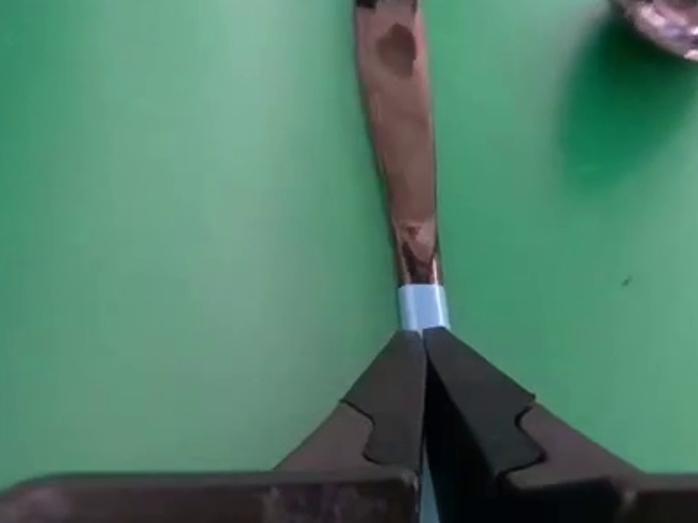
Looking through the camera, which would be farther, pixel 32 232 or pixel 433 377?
pixel 32 232

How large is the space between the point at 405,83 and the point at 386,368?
0.074 metres

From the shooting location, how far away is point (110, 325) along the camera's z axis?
0.111 metres

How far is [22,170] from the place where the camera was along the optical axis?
12.3 cm

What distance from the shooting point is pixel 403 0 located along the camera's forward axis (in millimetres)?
140

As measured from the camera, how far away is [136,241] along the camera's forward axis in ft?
0.388

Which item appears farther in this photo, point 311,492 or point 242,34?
point 242,34

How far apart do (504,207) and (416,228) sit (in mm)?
21

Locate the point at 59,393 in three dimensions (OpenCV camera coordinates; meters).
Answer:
(-0.052, 0.024, 0.106)

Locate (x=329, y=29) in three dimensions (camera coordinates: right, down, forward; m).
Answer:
(-0.005, -0.058, 0.143)

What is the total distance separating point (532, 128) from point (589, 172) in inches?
0.66

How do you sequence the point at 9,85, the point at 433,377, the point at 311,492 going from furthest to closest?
1. the point at 9,85
2. the point at 433,377
3. the point at 311,492

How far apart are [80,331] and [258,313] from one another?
1.31 inches

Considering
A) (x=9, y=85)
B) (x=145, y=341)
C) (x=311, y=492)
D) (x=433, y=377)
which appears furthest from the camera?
(x=9, y=85)

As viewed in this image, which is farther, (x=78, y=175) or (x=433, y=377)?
(x=78, y=175)

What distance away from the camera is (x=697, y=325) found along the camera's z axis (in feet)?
0.380

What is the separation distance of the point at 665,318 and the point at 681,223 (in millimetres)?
24

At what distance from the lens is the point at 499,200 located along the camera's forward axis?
124 millimetres

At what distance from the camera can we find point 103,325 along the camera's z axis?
0.364 feet

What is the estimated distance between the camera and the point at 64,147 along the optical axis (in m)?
0.126

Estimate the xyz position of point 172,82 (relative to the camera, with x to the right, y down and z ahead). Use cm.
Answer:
(-4.1, -4.2, 13.4)

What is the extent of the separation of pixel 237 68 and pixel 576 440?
0.111 meters

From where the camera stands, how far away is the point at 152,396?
0.106 meters
